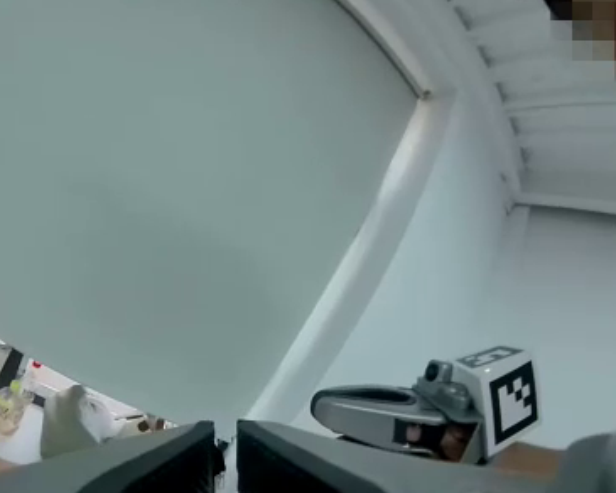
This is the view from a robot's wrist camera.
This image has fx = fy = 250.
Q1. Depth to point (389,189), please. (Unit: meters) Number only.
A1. 1.206

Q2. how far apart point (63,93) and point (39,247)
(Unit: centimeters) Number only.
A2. 50.7

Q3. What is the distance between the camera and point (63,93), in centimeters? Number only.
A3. 52.5

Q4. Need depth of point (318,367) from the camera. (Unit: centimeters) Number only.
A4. 87.7

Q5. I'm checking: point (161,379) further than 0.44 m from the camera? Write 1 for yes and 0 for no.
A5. 1

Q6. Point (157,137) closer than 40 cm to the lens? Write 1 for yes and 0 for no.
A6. 0

